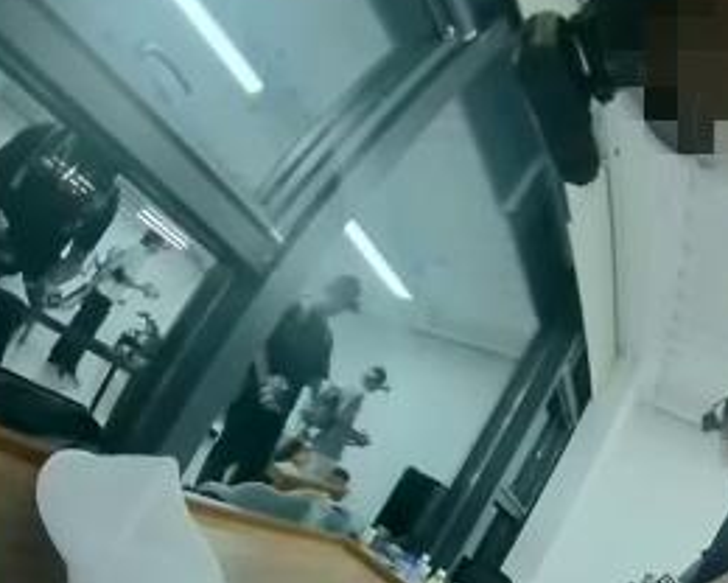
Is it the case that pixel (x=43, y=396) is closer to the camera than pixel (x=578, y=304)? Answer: Yes.
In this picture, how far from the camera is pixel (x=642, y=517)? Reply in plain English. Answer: It's roughly 272 cm from the lens.
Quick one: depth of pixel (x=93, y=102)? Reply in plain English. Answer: 61 cm.
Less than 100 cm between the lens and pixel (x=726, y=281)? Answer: No.
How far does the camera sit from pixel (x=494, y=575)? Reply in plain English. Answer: Looks like 196 cm.
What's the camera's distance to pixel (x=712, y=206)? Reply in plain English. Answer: Looks like 200 cm.
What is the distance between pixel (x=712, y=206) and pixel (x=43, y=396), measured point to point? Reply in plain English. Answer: About 292 cm apart.
